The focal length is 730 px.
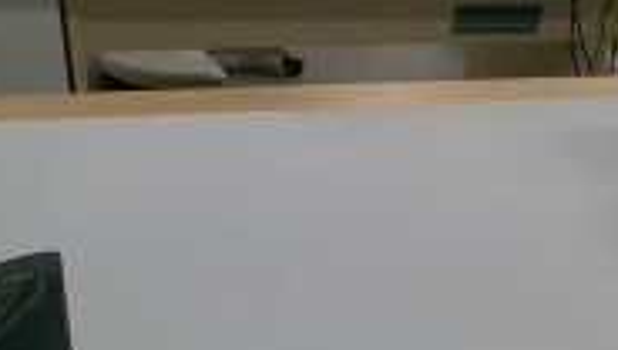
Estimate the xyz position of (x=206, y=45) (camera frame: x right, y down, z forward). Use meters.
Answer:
(-0.207, -0.259, 1.511)

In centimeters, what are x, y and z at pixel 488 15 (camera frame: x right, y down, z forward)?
(39.7, -34.9, 163.9)

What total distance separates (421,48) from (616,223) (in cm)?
150.8

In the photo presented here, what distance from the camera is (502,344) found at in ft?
0.871

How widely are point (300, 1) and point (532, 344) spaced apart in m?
1.322

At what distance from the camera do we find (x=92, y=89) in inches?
58.11

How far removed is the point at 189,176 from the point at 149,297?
0.333 feet

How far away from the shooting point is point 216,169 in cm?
37.7

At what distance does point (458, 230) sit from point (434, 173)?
0.189 feet

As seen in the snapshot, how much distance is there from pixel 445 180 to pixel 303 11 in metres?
1.199

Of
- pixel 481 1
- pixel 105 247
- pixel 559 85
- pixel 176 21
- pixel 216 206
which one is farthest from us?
pixel 481 1

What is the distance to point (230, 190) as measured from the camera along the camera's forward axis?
14.21 inches

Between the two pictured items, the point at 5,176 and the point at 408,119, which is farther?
the point at 408,119

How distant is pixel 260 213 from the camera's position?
1.118 feet

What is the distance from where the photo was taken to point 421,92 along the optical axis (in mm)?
540

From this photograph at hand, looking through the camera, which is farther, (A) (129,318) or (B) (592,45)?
(B) (592,45)

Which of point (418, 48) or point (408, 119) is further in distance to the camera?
point (418, 48)

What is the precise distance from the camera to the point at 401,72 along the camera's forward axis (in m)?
1.914

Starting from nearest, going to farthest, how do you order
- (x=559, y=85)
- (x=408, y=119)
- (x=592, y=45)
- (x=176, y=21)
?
(x=408, y=119) → (x=559, y=85) → (x=176, y=21) → (x=592, y=45)

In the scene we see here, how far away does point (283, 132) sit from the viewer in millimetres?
425

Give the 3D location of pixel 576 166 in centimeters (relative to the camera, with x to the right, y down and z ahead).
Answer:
(15.0, -0.4, 40.9)

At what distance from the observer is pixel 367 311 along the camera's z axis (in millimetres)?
279

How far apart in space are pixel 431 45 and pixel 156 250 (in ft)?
5.021
